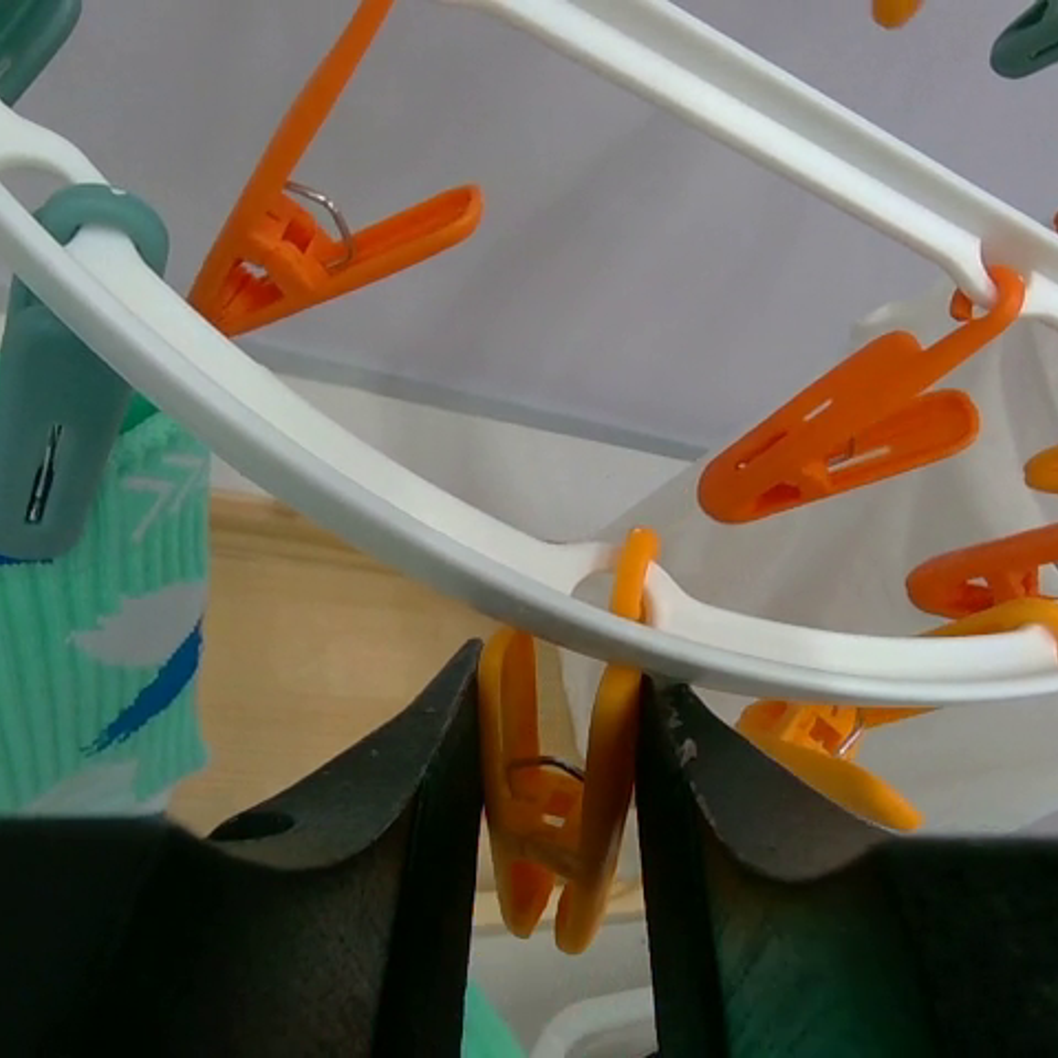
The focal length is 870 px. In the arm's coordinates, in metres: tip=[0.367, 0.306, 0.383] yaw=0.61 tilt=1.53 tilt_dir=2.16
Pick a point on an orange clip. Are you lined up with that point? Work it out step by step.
Orange clip: at (869, 424)
Spot straight below the gripper: (207, 990)
Gap right in the picture ~ 0.047 m
Gap up in the picture ~ 0.043 m
Picture right, in the arm's axes = (cos(yaw), sin(yaw)) = (cos(0.61), sin(0.61)) = (0.820, 0.573)
Picture up, in the arm's axes = (-sin(yaw), cos(yaw)) = (-0.573, 0.820)
Move = gap right * picture right + gap up * picture up = 0.047 * (0.820, 0.573) + 0.043 * (-0.573, 0.820) = (0.014, 0.062) m
New position = tip + move = (0.367, 0.306) + (0.014, 0.062) = (0.381, 0.368) m
Distance to move = sqrt(0.014**2 + 0.062**2) = 0.064 m
Lined up (within 0.02 m)? 0.064 >= 0.02, so no
